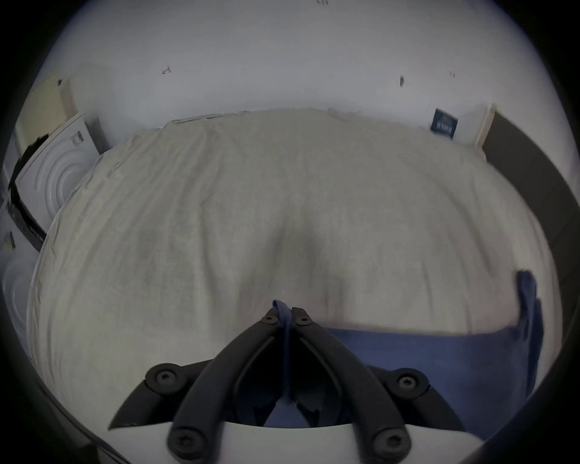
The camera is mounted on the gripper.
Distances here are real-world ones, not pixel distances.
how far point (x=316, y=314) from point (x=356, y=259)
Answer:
Best guess: 0.065 meters.
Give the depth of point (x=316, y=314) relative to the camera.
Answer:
0.127 meters.
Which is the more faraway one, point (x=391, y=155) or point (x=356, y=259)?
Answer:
Point (x=391, y=155).
